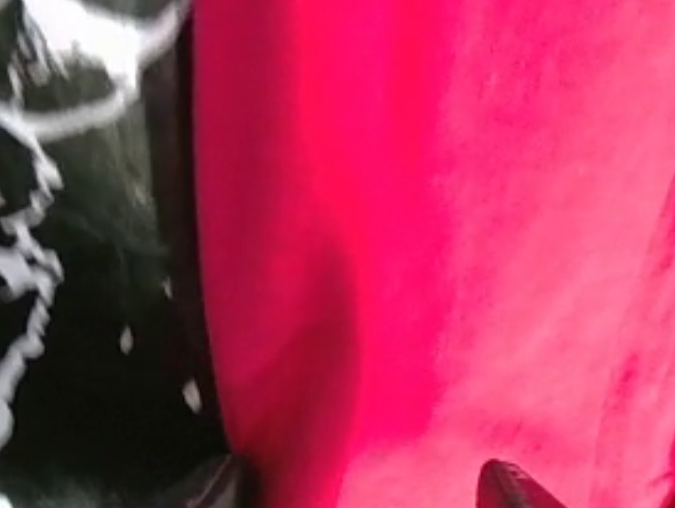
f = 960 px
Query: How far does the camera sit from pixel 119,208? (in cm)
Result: 12.2 cm
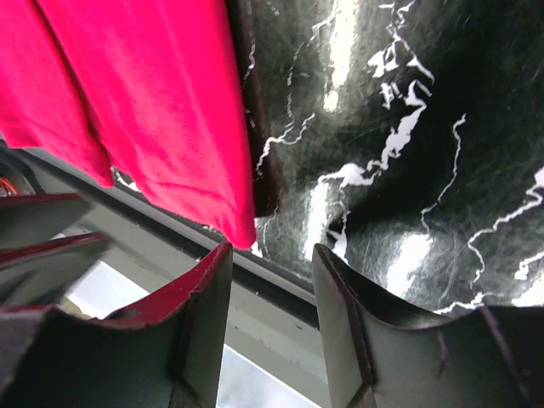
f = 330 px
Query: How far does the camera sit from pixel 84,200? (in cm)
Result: 19.2 cm
